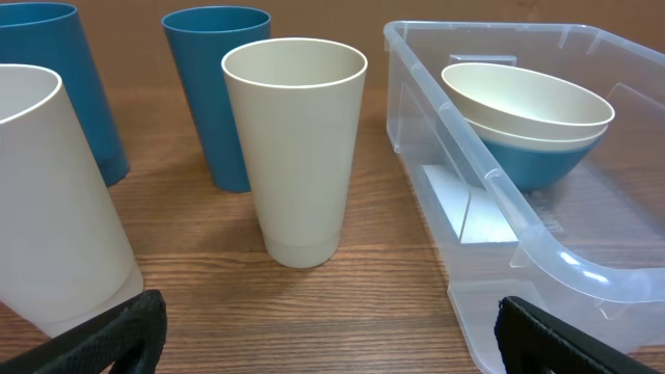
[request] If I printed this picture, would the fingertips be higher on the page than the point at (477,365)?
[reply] yes
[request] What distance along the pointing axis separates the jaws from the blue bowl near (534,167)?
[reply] around 22.6 centimeters
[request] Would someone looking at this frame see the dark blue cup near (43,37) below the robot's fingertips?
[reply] no
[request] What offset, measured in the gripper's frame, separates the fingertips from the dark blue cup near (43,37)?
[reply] left 22.5 centimeters / up 6.3 centimeters / forward 21.2 centimeters
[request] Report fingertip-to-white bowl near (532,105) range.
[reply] around 42.1 centimeters
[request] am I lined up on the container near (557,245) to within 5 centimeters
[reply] no
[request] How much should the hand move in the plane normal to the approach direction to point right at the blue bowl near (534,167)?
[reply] right 19.1 centimeters / down 5.1 centimeters
